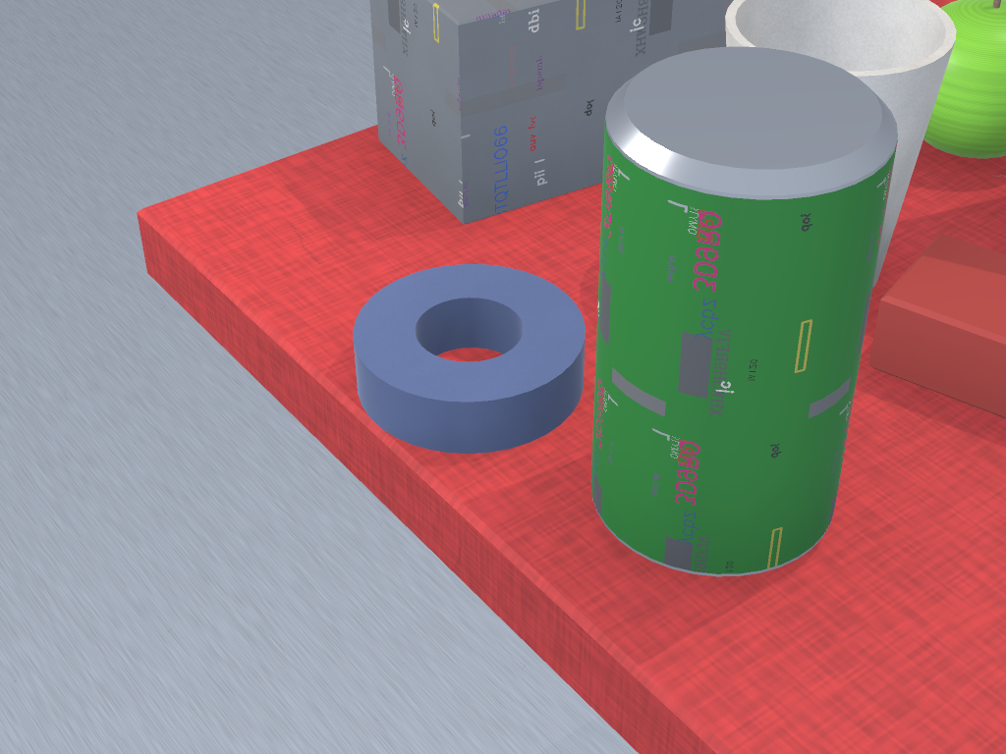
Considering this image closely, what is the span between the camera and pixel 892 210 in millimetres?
481

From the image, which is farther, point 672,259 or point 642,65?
point 642,65

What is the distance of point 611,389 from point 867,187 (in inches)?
3.28

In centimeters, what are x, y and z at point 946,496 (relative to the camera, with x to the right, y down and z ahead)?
(12.2, 3.3, 42.7)

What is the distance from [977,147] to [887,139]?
22.7 centimetres

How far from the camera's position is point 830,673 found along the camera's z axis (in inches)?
14.86

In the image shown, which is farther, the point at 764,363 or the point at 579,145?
the point at 579,145

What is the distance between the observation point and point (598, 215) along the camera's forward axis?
0.542 m

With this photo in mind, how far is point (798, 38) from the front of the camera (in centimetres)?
49.6

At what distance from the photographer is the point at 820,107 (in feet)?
1.147

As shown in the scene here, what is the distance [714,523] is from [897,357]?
109mm

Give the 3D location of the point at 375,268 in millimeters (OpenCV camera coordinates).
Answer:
(-42, -36, 517)

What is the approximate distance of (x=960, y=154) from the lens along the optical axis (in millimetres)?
560

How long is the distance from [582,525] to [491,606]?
0.037 m

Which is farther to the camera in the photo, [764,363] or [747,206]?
[764,363]

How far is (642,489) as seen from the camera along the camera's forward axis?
39.1 centimetres

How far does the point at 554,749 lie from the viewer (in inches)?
54.75

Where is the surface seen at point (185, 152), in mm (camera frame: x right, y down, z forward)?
(-458, -324, 2234)

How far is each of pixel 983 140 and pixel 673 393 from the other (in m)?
0.238

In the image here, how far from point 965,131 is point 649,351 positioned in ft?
0.775

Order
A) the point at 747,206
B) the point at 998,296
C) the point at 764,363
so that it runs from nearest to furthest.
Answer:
1. the point at 747,206
2. the point at 764,363
3. the point at 998,296

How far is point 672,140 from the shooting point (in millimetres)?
338

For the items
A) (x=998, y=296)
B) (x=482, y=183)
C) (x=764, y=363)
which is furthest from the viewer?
(x=482, y=183)
